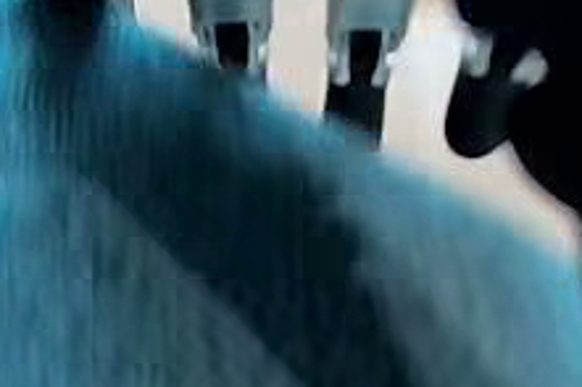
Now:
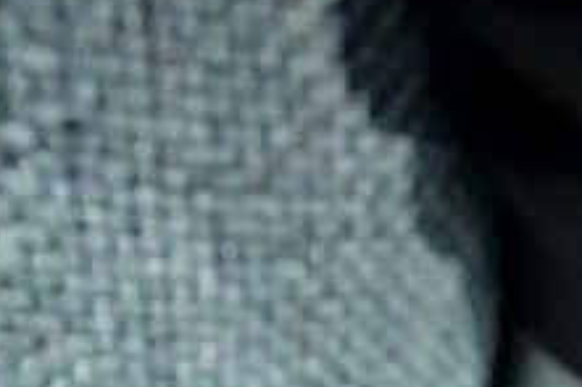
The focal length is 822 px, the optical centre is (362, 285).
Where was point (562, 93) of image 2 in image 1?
moved
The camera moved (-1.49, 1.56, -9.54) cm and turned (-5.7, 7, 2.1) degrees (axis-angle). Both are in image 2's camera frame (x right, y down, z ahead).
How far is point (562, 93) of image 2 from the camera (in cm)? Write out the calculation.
In image 1: it moved, so can't triangulate
Depth ≈ 6.7 cm
